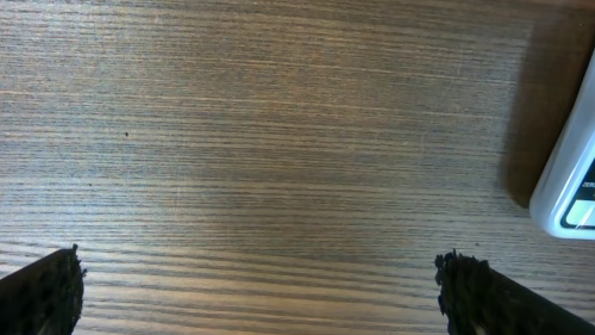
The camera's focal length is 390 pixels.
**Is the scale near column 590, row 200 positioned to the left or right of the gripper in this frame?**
Compared with the jaws, the scale near column 590, row 200 is off to the right.

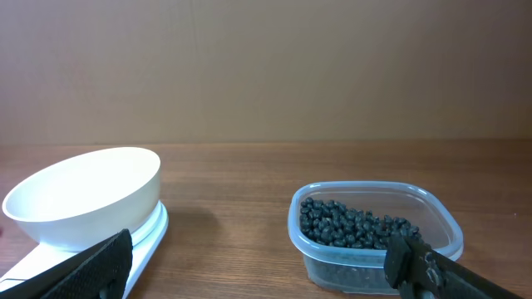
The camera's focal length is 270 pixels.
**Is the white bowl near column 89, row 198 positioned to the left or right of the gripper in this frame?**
Compared with the jaws, the white bowl near column 89, row 198 is off to the left.

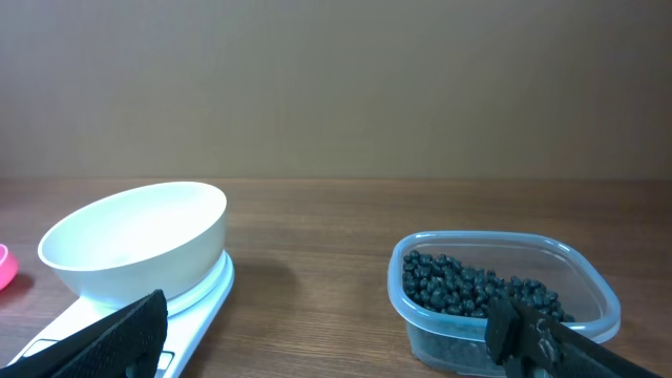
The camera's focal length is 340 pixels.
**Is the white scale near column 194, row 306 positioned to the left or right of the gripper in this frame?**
Compared with the jaws, the white scale near column 194, row 306 is off to the left.

